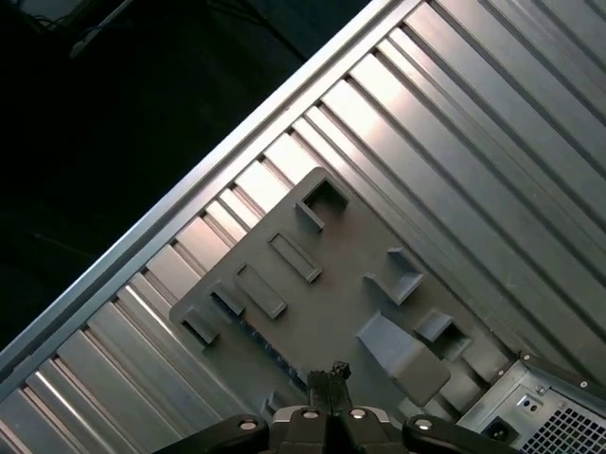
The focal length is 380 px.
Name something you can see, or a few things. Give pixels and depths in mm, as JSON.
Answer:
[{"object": "tray", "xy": [331, 285], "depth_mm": 359}, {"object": "thin dark strip", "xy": [266, 345], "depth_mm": 352}]

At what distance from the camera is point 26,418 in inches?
13.95

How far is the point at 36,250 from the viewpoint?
1.173 meters

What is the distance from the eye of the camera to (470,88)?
37.7cm

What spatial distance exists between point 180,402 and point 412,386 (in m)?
0.239

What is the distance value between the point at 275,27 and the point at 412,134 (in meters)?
0.971

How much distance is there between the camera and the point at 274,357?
13.88 inches

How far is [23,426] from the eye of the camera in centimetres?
35.4

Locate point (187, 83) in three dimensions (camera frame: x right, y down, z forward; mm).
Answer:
(-367, -476, 1197)

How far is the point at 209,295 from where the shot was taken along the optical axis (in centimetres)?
33.5

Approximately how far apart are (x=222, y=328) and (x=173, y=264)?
3.09 inches

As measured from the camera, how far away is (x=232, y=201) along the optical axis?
1.214 feet

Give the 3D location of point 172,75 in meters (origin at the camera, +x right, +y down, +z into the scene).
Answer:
(-0.414, -0.505, 1.198)

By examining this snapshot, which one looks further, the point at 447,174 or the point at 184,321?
the point at 447,174

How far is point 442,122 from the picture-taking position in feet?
1.233

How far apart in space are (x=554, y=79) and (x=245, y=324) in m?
0.391

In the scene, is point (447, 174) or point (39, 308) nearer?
point (447, 174)

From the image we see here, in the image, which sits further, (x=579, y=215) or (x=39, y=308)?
(x=39, y=308)
